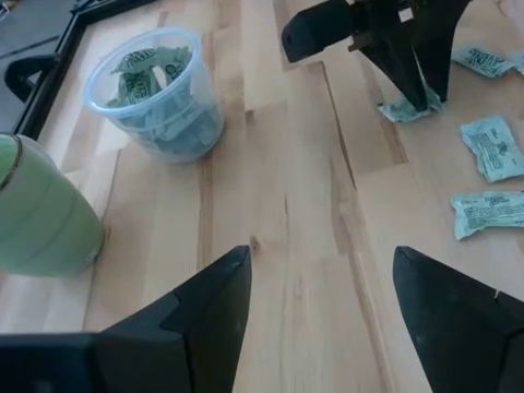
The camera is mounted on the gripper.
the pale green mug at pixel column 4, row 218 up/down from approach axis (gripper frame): down 3.1cm
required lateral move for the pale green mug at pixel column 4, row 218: left
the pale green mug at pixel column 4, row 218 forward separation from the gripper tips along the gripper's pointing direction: 10.8cm
